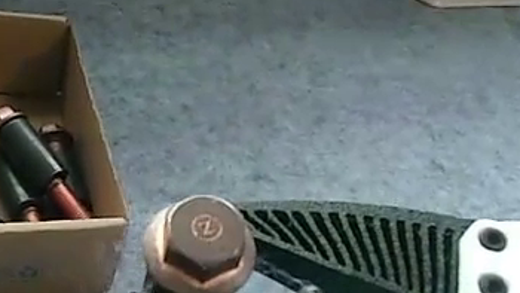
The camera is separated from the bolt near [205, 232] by 12 centimeters.
